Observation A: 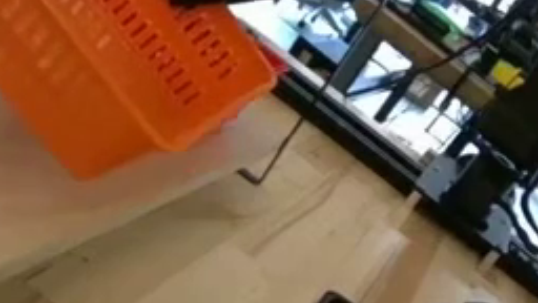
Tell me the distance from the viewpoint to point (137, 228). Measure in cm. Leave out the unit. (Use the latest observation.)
42.7
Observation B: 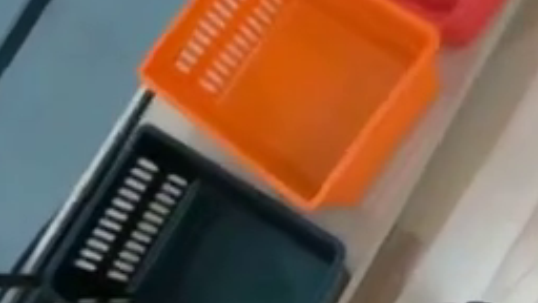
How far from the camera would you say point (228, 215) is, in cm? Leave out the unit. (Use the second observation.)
43.1
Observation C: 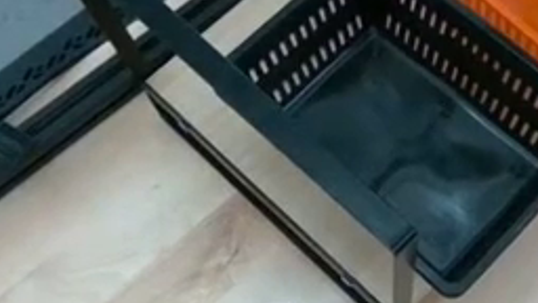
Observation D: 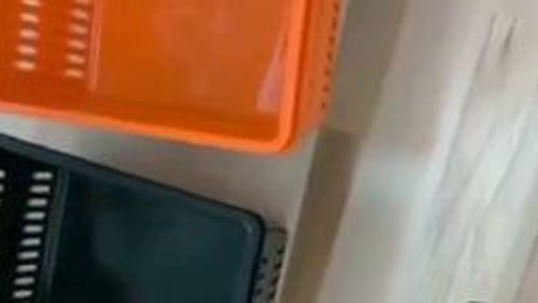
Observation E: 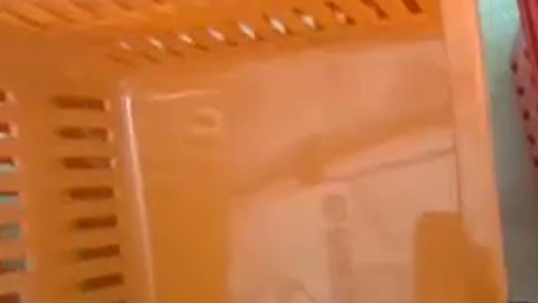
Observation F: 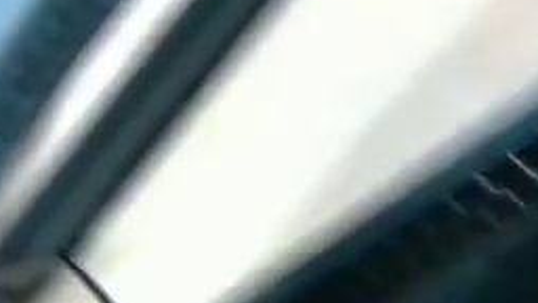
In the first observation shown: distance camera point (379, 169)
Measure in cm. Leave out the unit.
75.9
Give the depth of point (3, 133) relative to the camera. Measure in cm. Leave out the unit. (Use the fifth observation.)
14.8
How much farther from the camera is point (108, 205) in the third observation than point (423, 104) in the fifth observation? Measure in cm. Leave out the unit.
28.8
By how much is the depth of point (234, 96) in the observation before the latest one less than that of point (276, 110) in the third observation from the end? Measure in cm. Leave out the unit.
15.6
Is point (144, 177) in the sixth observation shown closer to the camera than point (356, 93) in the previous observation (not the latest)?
No
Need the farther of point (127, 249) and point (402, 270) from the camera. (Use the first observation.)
point (402, 270)
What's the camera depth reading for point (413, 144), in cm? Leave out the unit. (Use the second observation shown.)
39.1
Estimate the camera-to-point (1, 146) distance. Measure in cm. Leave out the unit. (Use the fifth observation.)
14.5
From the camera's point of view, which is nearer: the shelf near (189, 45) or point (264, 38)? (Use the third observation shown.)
shelf near (189, 45)
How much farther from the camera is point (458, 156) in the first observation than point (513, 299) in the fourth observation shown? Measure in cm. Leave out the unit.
46.3
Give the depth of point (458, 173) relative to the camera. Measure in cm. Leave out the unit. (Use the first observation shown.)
74.7
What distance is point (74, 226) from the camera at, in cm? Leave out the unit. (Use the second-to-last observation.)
15.9
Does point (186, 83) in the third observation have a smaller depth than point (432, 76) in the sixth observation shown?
No
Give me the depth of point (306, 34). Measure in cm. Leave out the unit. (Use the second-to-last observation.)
15.5
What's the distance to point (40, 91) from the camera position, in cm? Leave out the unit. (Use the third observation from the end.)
32.2
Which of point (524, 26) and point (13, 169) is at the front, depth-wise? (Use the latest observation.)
point (524, 26)
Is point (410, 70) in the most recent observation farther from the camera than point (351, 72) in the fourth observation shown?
No
